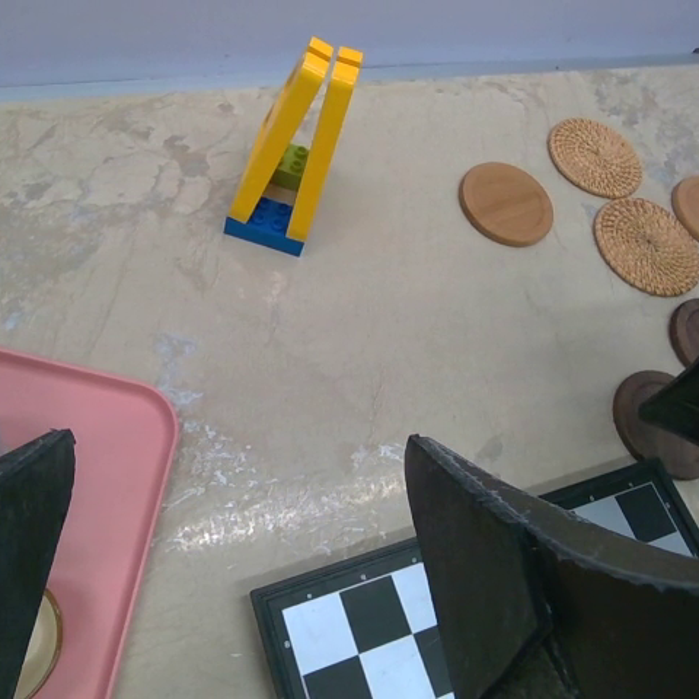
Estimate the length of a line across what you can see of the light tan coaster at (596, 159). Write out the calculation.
Actual size ≈ 10.2 cm
Edges: (549, 135), (640, 180)
Size in the image = √((640 − 549)² + (180 − 135)²) = 102 px
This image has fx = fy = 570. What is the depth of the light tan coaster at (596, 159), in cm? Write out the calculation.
Distance from the camera = focal length × actual size / size in the image = 570 × 10.2 / 102 = 57.0 cm
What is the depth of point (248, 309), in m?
0.430
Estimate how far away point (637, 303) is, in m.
0.499
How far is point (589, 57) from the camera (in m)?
0.649
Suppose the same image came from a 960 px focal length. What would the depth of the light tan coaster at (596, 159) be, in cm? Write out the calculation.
Distance from the camera = focal length × actual size / size in the image = 960 × 10.2 / 102 = 96.0 cm
